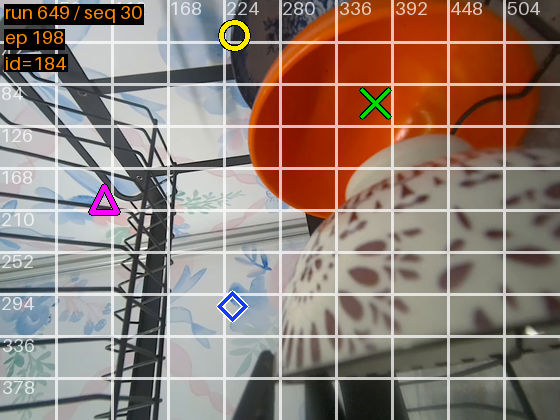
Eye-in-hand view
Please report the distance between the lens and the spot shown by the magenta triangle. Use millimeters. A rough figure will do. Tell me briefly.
528 millimetres or so.
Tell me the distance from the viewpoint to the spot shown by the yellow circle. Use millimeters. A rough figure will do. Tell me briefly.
Roughly 142 millimetres from the viewpoint.
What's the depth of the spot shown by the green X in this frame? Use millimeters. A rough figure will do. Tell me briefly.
It's about 133 millimetres away.
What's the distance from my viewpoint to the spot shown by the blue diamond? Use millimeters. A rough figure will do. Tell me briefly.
Roughly 619 millimetres from the viewpoint.
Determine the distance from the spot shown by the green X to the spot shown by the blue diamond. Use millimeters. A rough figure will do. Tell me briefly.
I'd say 559 millimetres.
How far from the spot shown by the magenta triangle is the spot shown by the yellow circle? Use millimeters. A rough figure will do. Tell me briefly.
Somewhere around 487 millimetres.
